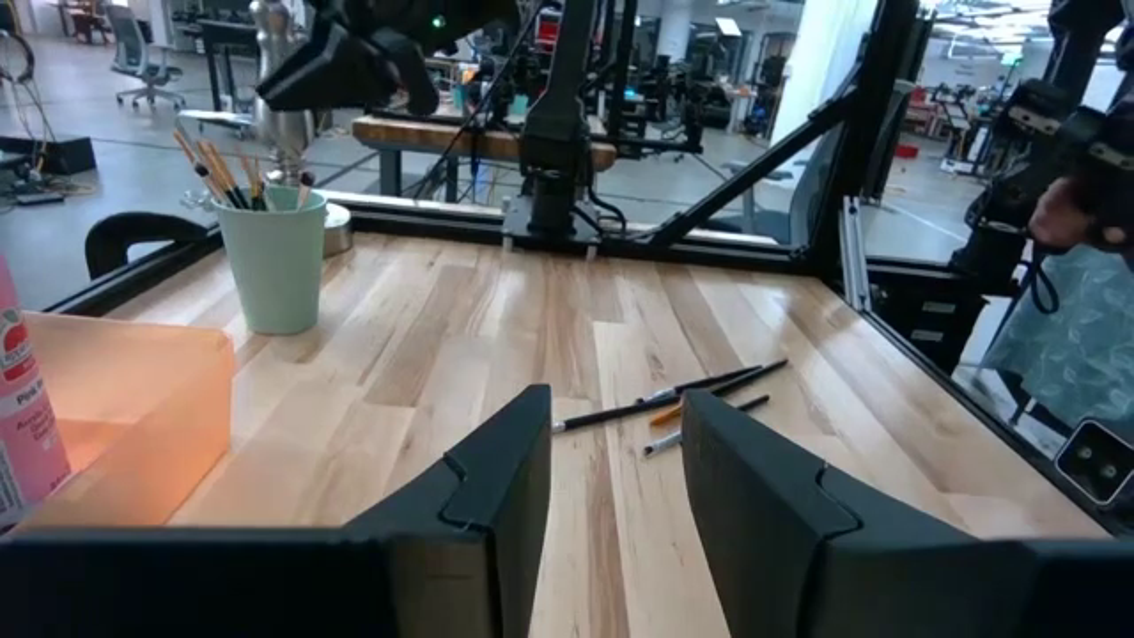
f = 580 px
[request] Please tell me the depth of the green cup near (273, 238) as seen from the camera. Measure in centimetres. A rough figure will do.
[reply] ~43 cm
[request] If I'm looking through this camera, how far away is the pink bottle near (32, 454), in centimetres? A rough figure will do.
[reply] ~26 cm
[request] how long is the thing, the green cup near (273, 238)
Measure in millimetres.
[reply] ~124 mm
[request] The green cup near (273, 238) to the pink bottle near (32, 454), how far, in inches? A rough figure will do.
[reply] ~9 in
